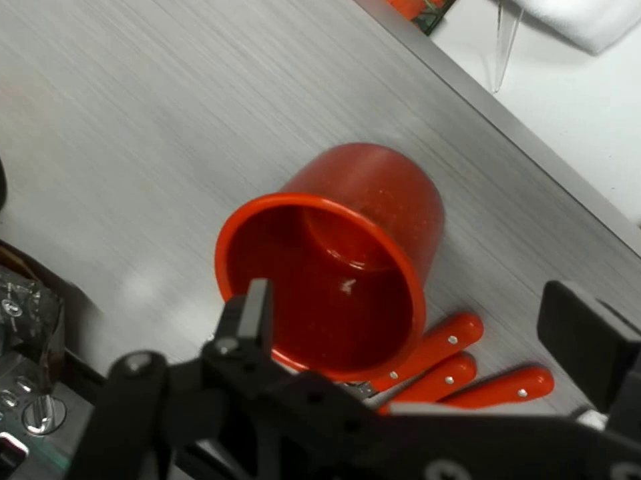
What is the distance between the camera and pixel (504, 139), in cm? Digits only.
22.2
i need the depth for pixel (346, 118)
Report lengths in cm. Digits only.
24.6
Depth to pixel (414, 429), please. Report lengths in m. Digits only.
0.085
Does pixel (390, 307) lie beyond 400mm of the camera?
nope
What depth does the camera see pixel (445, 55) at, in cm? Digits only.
22.2
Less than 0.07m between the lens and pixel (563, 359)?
nope
